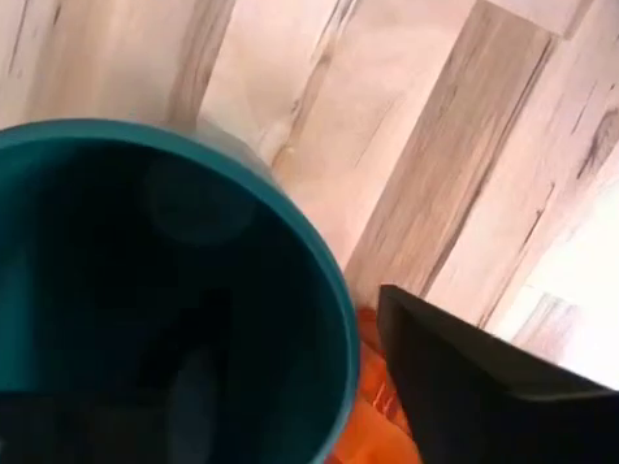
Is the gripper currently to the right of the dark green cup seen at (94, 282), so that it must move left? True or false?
true
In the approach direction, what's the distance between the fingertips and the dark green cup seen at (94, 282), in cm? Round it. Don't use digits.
four centimetres
